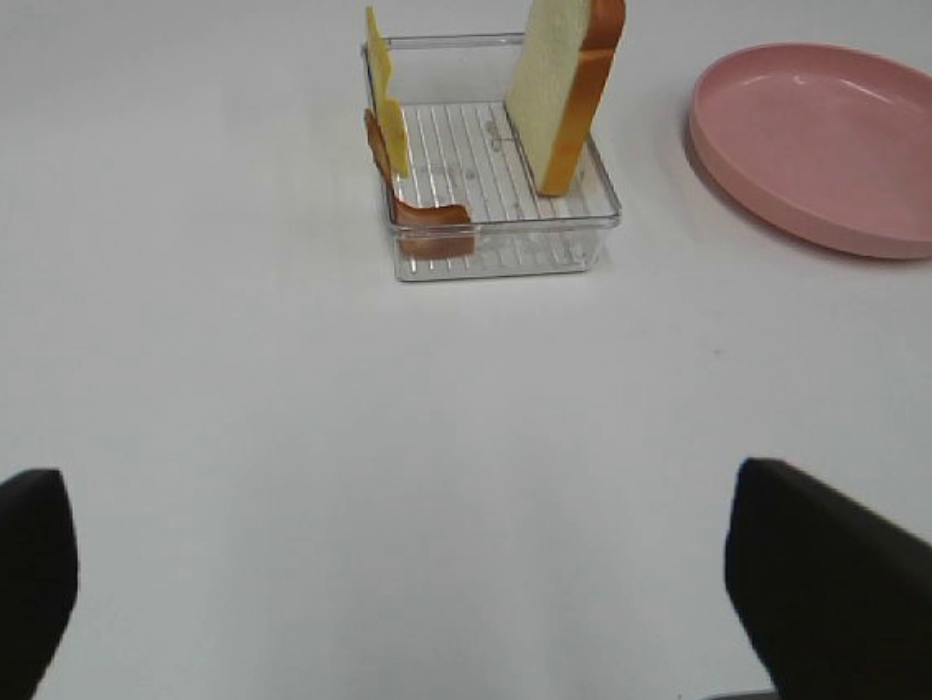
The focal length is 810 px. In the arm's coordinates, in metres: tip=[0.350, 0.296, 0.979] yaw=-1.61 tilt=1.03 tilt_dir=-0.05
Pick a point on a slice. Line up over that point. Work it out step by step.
Slice: pixel (574, 25)
Spot straight below the gripper: below the picture
Offset right in the picture ≈ 0.107 m
Offset up in the picture ≈ 0.366 m
Picture right, in the arm's axes = (cos(yaw), sin(yaw)) = (cos(-1.61), sin(-1.61)) = (-0.039, -0.999)
Picture up, in the arm's axes = (-sin(yaw), cos(yaw)) = (0.999, -0.039)
Move = offset right × picture right + offset up × picture up = 0.107 × (-0.039, -0.999) + 0.366 × (0.999, -0.039) = (0.361, -0.121) m
Target = tip + move = (0.350, 0.296) + (0.361, -0.121) = (0.711, 0.175) m
Length of the move = √(0.361² + (-0.121)²) = 0.381 m
Lined up already (within 0.02 m)? 0.381 ≥ 0.02, so no
